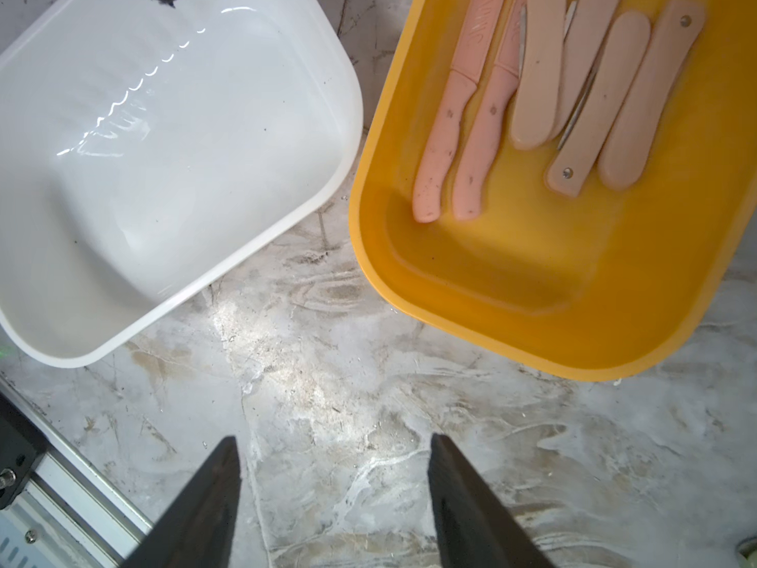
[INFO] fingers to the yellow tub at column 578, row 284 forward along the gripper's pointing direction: 12.4 centimetres
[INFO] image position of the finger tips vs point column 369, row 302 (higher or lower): lower
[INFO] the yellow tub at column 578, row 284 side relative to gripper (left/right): right
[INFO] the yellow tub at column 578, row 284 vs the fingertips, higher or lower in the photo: higher
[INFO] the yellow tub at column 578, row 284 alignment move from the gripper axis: 14.8 centimetres to the right, 2.1 centimetres down
